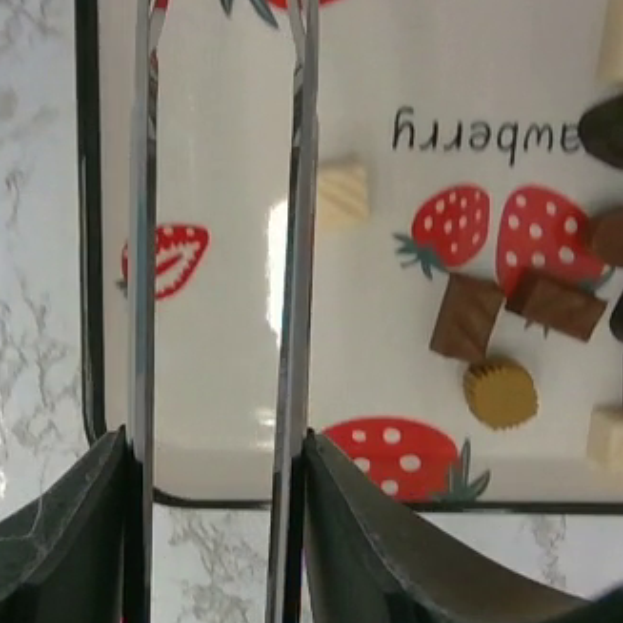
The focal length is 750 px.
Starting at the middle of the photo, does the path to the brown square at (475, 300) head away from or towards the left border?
away from
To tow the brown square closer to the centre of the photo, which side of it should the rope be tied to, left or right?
left
